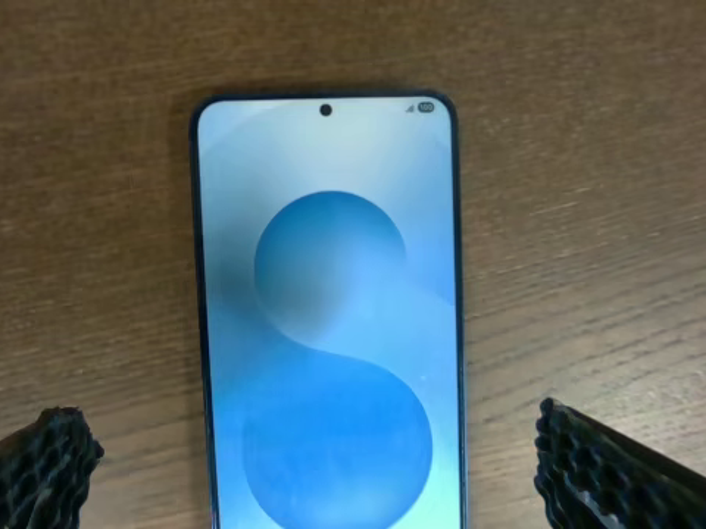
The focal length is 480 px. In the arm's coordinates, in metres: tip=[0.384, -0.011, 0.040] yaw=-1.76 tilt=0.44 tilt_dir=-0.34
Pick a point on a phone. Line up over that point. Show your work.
Phone: at (328, 249)
Going straight down, the gripper lands at: (304, 381)
Error right in the picture ≈ 0.006 m
Error up in the picture ≈ 0.038 m
Picture right, in the arm's axes = (cos(yaw), sin(yaw)) = (cos(-1.76), sin(-1.76)) = (-0.188, -0.982)
Picture up, in the arm's axes = (-sin(yaw), cos(yaw)) = (0.982, -0.188)
Move = error right × picture right + error up × picture up = 0.006 × (-0.188, -0.982) + 0.038 × (0.982, -0.188) = (0.036, -0.013) m
Target = tip + move = (0.384, -0.011) + (0.036, -0.013) = (0.420, -0.024) m
Distance to move = √(0.036² + (-0.013)²) = 0.038 m
Lined up before moving (within 0.02 m)? 0.038 ≥ 0.02, so no
